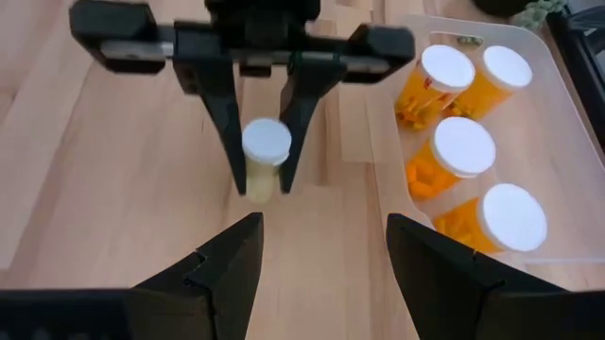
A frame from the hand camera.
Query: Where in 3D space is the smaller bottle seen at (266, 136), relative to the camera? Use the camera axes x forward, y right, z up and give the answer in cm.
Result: [15.6, -1.7, 1.8]
